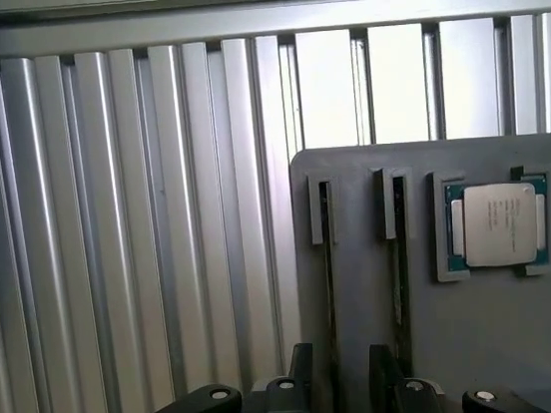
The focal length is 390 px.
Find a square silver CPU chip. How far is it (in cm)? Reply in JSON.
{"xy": [500, 211], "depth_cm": 20.1}
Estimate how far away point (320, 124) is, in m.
0.22
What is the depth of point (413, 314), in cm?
21.8
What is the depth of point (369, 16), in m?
0.22
